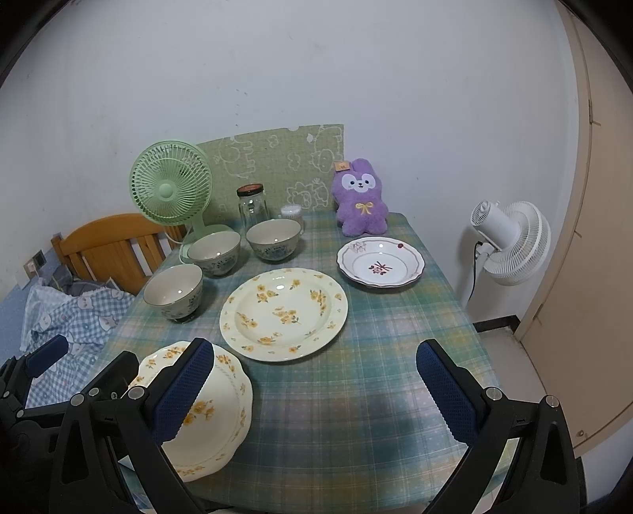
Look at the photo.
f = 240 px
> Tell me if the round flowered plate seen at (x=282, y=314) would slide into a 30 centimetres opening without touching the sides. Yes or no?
Yes
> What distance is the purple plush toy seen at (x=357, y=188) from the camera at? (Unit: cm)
Approximately 59.4 centimetres
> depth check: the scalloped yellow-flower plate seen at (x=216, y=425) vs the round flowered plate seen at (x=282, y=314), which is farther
The round flowered plate
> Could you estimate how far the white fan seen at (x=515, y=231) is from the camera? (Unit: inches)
Approximately 21.2 inches
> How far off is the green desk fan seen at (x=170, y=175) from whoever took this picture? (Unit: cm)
Approximately 43.5 centimetres
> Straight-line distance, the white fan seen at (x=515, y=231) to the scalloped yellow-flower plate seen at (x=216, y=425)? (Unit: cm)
Approximately 84.0 centimetres
